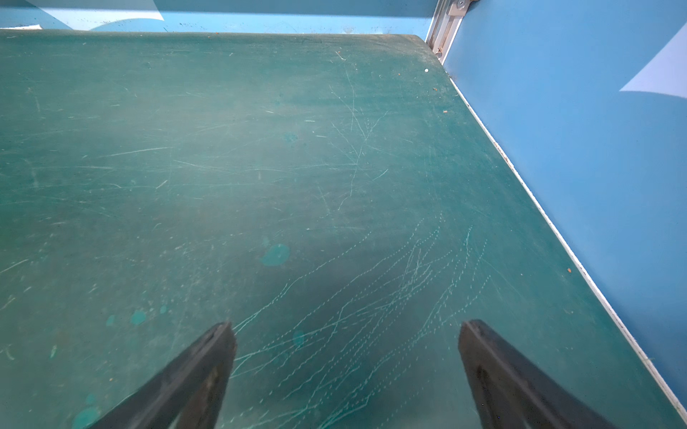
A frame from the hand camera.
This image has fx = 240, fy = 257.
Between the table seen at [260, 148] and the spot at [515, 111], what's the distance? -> 12.2 inches
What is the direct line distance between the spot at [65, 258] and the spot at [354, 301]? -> 7.7 inches
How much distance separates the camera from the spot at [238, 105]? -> 10.1 inches
